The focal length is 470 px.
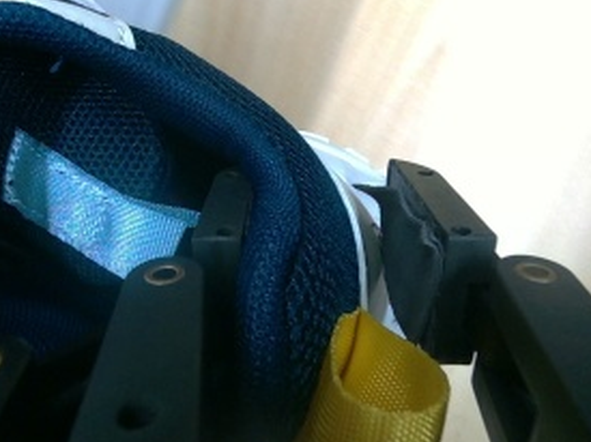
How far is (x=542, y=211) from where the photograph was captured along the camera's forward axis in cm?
22.4

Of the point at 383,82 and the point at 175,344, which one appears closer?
the point at 175,344

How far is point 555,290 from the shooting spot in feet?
0.24

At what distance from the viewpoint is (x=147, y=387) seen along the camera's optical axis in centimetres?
5.4

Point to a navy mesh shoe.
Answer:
(87, 116)

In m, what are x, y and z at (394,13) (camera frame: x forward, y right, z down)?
(0.227, 0.049, -0.102)

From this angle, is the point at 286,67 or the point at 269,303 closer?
the point at 269,303

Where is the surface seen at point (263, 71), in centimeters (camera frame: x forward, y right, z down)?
(22.8, -1.6, -7.4)

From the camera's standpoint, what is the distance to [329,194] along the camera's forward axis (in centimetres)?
9.6

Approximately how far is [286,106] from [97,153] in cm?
13.1

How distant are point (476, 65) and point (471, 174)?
5.4cm

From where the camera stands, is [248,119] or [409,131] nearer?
[248,119]

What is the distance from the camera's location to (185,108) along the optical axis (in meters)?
0.10

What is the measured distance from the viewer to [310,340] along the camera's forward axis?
0.08 meters

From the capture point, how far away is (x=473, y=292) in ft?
0.28

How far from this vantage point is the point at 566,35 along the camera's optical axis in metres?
0.22

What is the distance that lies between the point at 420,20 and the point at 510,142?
0.07 m

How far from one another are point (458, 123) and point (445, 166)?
0.02 m
